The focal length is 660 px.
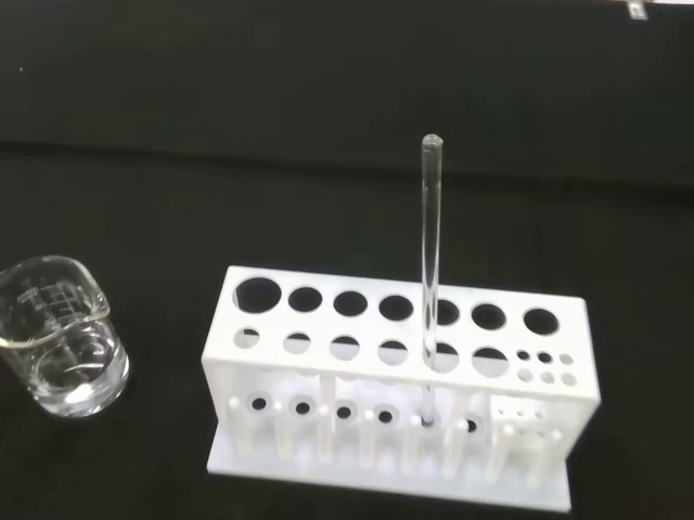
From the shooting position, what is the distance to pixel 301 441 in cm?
43.5

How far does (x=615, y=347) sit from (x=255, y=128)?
386 millimetres

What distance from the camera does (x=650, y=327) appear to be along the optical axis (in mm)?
508

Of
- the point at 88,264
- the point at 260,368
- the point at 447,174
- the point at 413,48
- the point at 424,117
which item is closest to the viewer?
the point at 260,368

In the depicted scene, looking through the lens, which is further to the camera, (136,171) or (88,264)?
(136,171)

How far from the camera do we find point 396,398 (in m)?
0.459

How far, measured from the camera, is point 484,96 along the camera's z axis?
69.8 cm

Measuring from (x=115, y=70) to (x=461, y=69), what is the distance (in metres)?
0.374

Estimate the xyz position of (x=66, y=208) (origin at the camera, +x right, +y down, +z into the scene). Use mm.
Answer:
(-247, -45, 583)

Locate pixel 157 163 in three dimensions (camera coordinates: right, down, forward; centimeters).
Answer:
(-18.0, -9.1, 62.3)

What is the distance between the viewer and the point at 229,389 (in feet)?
1.329

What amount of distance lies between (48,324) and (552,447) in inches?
13.16

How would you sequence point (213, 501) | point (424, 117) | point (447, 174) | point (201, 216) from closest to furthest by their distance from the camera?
point (213, 501) < point (201, 216) < point (447, 174) < point (424, 117)

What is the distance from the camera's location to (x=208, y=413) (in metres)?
0.457

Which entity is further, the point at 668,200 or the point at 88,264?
the point at 668,200

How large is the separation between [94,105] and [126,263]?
0.731 feet

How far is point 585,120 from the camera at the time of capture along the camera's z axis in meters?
0.673

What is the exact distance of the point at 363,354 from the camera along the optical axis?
15.17 inches

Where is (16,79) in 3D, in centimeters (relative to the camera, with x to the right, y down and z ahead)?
(-35.1, -19.1, 70.5)

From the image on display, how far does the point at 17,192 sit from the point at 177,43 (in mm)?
263

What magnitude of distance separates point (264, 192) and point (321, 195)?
52 mm

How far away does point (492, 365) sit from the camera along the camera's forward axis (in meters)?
0.398

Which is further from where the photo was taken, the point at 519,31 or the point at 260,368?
the point at 519,31
